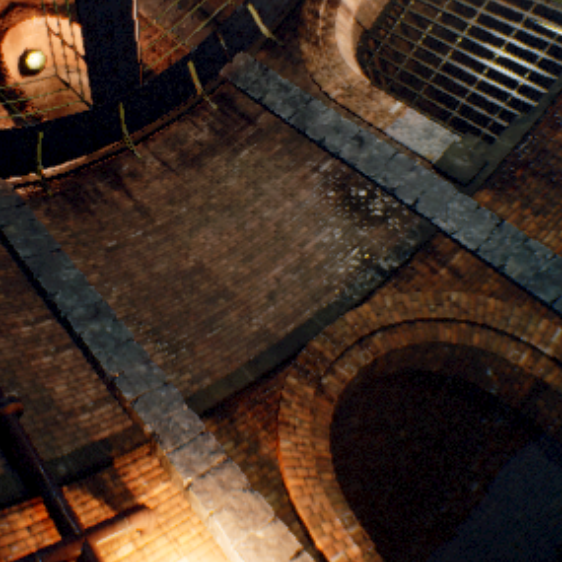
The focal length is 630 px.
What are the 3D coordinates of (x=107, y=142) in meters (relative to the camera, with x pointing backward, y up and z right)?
(-11.12, 2.56, -3.22)

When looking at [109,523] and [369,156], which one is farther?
[369,156]

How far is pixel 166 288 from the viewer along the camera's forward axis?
31.3 ft

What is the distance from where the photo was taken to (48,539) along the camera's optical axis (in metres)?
6.17

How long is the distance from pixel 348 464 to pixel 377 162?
7151 millimetres

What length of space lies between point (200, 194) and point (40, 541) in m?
6.21

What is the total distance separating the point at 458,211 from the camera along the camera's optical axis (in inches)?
400

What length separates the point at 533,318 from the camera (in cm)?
949

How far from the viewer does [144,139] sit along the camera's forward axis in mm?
11505

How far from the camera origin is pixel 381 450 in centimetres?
1429

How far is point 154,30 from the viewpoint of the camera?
12641 mm

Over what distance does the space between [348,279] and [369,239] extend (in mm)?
792

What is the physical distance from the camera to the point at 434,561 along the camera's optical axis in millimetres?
16525

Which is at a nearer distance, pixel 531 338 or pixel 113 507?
pixel 113 507

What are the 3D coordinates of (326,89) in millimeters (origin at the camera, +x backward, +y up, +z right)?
(-11406, 3541, 810)

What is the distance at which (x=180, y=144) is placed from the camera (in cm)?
1152

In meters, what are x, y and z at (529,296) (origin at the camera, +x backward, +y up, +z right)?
(-9.76, -0.09, 3.36)

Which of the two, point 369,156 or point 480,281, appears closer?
point 480,281

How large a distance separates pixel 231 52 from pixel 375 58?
5023mm

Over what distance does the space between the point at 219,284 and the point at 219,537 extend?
3703 millimetres

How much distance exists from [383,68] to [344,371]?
9754mm

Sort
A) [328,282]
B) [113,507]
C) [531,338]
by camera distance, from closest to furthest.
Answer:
[113,507] → [531,338] → [328,282]

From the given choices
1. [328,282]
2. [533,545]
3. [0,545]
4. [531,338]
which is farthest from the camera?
[533,545]
